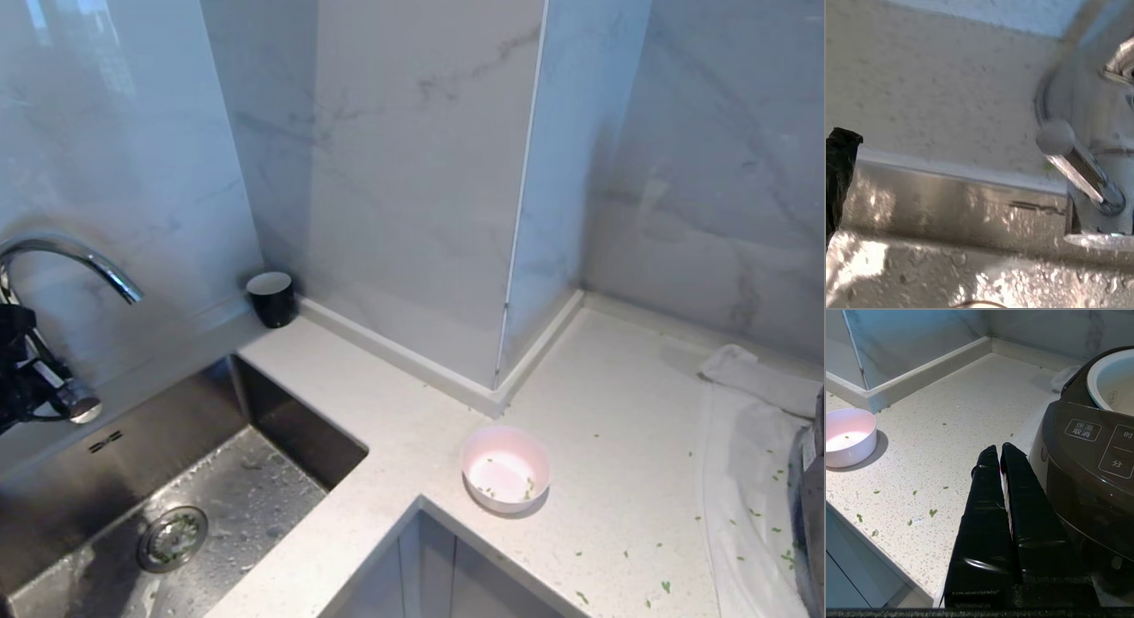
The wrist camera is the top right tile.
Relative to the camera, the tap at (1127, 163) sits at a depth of 18.7 centimeters.
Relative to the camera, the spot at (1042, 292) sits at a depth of 44.8 centimeters.
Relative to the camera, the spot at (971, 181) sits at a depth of 25.7 centimeters.
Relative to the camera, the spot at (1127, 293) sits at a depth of 45.7 centimeters.
